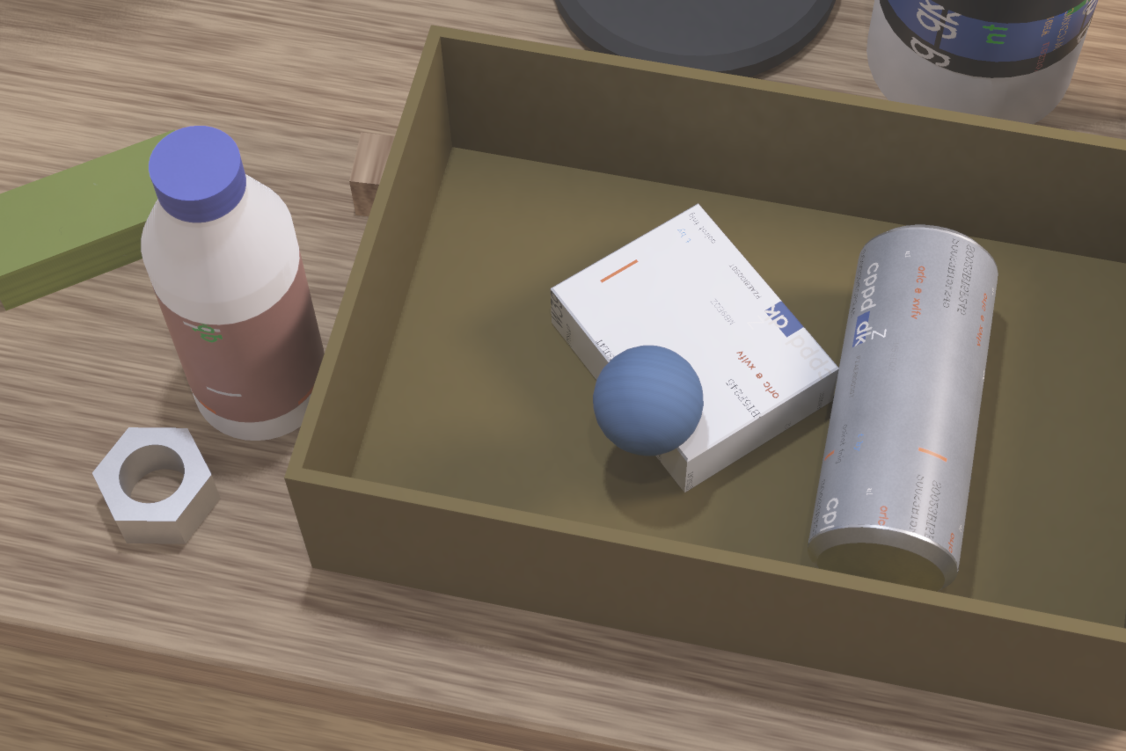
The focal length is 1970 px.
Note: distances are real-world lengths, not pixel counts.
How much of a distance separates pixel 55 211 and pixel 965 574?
38.1 centimetres

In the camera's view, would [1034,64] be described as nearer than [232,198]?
No

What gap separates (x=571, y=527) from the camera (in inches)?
25.83

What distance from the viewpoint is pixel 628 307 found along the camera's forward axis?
0.751 meters

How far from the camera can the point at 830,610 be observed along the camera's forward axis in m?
0.662

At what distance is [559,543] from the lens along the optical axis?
0.663 m

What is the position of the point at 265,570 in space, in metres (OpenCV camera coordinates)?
(-0.111, 0.072, 0.732)

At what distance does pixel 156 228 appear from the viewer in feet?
2.183

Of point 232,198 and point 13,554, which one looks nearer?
point 232,198

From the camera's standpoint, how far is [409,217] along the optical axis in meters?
0.765

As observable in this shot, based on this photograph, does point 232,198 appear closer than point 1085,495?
Yes

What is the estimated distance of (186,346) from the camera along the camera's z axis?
70.7 centimetres

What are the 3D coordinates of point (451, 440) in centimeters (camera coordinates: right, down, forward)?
(-4.3, 2.5, 75.4)

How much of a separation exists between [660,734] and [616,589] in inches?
2.21

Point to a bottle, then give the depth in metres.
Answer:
(230,287), 0.668 metres

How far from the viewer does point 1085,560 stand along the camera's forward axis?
0.725 meters

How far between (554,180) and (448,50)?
0.078m

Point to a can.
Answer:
(906, 410)

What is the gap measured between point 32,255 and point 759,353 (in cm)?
28.7
